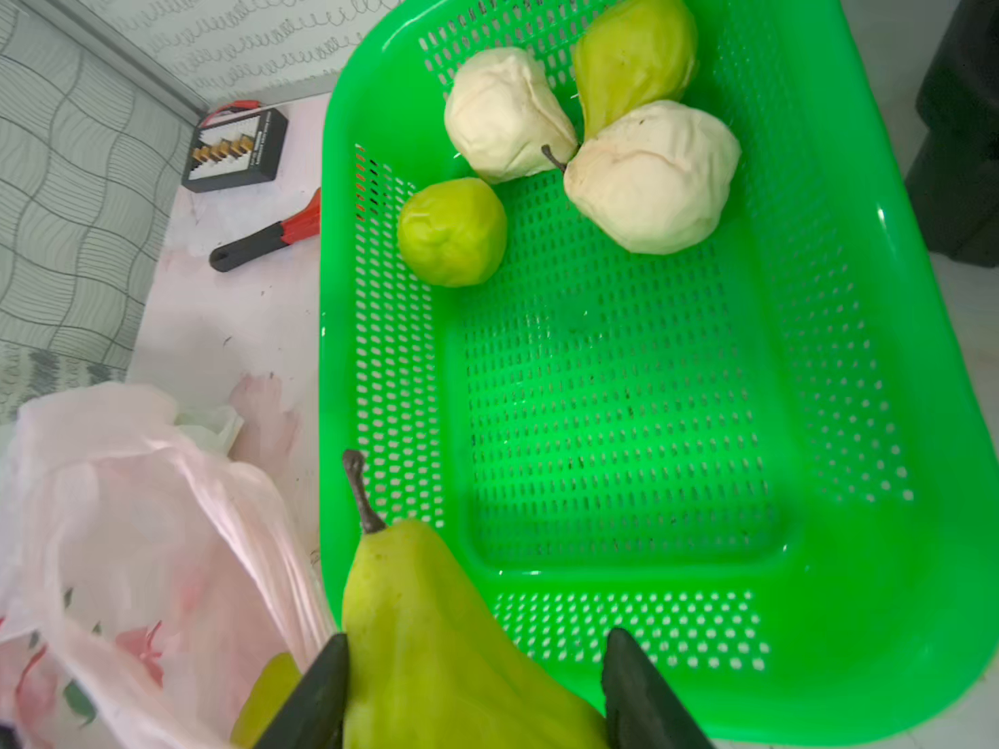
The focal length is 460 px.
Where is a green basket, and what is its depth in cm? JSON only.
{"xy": [684, 443], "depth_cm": 25.7}
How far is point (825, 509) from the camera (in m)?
0.21
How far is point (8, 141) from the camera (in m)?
0.47
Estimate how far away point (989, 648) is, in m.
0.13
